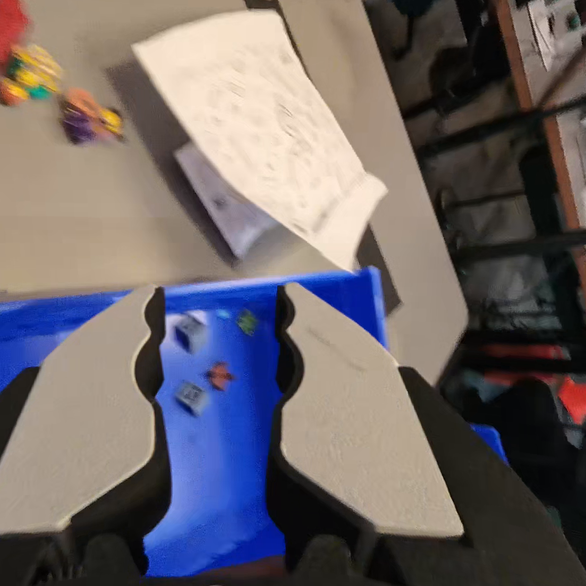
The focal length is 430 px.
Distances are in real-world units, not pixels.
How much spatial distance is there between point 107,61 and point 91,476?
0.297 metres

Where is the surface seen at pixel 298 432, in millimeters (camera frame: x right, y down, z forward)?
(0, 26, 78)

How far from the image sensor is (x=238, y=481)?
0.326m

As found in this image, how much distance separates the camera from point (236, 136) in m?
0.272

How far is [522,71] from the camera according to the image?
4.665 feet

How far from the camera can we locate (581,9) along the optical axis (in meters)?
1.669

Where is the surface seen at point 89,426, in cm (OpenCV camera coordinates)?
(-3.8, 2.5, 7.2)

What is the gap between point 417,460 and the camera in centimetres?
7.6

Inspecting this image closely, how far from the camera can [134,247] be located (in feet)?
0.923

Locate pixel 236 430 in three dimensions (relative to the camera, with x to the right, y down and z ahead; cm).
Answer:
(-4.7, 11.0, 32.9)

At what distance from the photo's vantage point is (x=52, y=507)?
0.058 m

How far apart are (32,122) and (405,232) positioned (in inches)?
16.64

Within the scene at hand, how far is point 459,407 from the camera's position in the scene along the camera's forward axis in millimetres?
2502

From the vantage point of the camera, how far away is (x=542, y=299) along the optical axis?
3743mm
